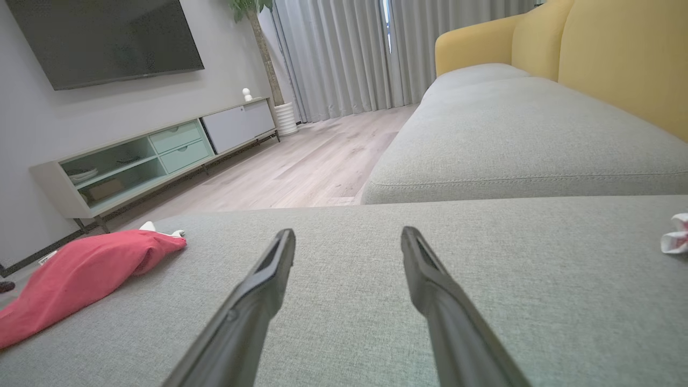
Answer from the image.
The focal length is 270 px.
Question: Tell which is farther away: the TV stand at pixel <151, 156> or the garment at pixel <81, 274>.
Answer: the TV stand

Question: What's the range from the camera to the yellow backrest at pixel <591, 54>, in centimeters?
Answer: 81.0 centimeters

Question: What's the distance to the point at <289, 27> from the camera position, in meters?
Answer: 3.385 meters

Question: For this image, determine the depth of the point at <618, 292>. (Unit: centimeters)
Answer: 15.9 centimeters

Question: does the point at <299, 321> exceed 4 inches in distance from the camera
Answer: yes

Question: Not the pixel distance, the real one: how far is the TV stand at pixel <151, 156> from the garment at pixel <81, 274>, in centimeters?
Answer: 196.4 centimeters

